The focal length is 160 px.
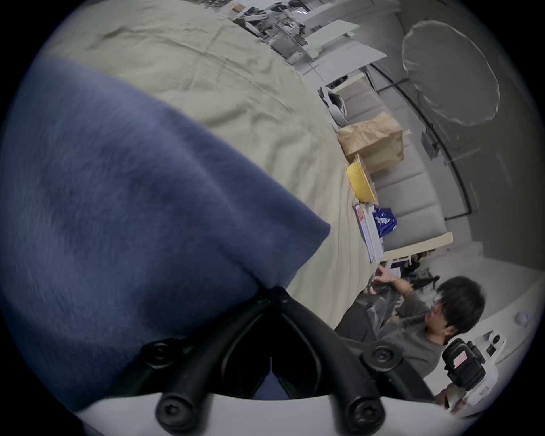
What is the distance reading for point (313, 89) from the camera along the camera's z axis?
0.711 metres

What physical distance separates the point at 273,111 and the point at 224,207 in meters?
0.193

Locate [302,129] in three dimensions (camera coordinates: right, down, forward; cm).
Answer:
(5.6, -16.8, 27.2)

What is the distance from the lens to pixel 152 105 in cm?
7.3

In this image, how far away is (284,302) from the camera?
0.084 meters

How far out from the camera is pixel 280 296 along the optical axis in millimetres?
95

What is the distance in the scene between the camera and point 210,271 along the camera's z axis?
0.272ft

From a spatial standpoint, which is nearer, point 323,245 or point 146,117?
point 146,117

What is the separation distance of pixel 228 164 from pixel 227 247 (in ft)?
0.188

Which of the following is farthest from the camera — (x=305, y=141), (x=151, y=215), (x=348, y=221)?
(x=348, y=221)

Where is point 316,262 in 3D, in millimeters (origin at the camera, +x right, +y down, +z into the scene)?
(46, 46, 164)

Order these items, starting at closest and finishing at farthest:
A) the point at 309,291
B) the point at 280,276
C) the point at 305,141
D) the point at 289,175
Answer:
the point at 280,276 → the point at 309,291 → the point at 289,175 → the point at 305,141

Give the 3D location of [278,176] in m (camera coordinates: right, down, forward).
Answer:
(0.005, -0.043, 0.159)

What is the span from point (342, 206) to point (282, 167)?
0.596 feet

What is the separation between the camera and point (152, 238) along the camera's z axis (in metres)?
0.066

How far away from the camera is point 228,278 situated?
8.9 cm

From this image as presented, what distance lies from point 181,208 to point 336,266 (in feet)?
0.635

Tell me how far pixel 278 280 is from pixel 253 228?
0.140 ft

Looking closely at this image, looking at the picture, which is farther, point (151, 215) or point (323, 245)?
point (323, 245)

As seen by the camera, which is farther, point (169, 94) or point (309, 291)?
point (309, 291)

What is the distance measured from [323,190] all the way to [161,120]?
8.89 inches

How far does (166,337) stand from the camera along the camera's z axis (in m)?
0.058

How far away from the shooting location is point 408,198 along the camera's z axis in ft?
1.912
